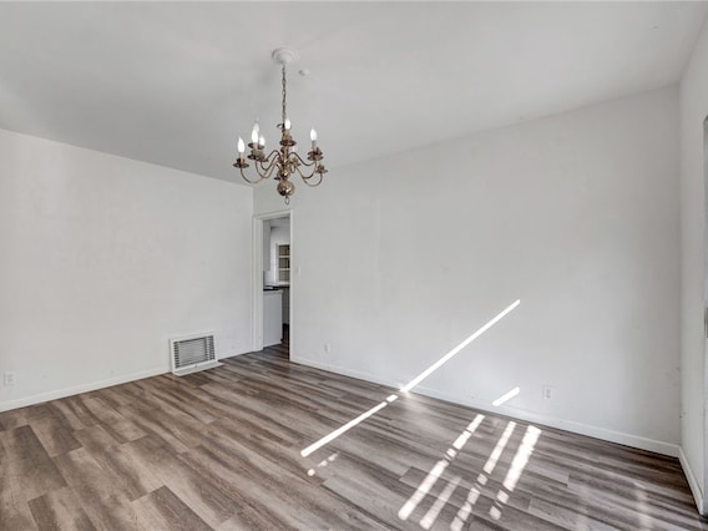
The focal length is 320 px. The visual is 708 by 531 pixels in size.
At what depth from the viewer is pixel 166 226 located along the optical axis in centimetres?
418

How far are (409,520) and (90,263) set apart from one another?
3.99 m

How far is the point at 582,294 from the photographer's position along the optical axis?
2706 mm

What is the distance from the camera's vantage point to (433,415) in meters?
3.04

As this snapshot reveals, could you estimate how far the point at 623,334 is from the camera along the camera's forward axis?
256 cm

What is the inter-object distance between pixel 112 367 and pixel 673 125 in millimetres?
5739

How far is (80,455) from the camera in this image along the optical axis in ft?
7.44

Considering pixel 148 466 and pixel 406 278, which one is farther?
pixel 406 278

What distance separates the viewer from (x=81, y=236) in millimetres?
3463

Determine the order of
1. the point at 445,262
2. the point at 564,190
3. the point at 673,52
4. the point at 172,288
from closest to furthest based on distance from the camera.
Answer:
1. the point at 673,52
2. the point at 564,190
3. the point at 445,262
4. the point at 172,288

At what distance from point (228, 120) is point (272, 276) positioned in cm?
576

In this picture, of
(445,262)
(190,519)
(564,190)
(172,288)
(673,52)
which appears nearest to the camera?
(190,519)

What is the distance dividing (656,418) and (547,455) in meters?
0.85

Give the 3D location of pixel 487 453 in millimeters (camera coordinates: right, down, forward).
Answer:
(991, 1398, 2440)

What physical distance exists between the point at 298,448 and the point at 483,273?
2.24 meters

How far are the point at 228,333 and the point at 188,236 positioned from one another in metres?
1.59

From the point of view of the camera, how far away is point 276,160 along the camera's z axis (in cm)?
210

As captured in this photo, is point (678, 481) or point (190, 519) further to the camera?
point (678, 481)

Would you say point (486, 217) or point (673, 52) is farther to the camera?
point (486, 217)

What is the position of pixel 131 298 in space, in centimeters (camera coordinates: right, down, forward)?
(-275, 41, 384)

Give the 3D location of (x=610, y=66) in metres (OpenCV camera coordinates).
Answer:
(1.68, -1.31, 2.19)

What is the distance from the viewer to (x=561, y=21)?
1.79 meters

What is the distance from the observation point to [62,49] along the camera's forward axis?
6.14ft
